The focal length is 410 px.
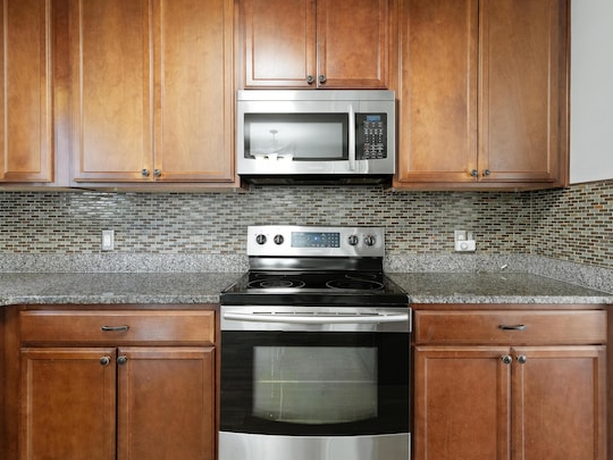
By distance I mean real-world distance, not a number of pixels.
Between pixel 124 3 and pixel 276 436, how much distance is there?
6.39 ft

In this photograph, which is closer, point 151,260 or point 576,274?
point 576,274

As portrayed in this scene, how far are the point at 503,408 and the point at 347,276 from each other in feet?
2.88

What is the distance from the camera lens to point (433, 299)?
1.59 metres

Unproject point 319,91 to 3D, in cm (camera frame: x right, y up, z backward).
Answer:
(6, 61, -183)

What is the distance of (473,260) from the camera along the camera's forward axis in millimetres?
2195

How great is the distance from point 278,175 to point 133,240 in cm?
92

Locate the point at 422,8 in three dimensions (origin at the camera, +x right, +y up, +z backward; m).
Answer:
(0.52, 0.99, -1.85)

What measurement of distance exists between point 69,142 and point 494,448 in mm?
2195

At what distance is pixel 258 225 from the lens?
2200 mm

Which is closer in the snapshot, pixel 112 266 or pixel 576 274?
pixel 576 274

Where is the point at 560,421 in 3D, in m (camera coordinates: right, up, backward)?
(0.97, -0.74, -1.57)

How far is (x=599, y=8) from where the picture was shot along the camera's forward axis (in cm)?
166

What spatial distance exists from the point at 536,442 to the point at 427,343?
0.56 m

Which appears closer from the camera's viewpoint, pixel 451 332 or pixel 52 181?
pixel 451 332

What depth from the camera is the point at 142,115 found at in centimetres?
187

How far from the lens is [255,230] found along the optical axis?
2.18 metres

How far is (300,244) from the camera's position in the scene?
2164 mm

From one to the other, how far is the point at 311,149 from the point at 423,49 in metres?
0.68

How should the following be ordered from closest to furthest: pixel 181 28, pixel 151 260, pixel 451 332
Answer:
pixel 451 332 < pixel 181 28 < pixel 151 260

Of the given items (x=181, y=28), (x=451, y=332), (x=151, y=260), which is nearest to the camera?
(x=451, y=332)

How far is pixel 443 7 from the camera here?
6.07 ft

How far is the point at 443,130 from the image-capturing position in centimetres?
186
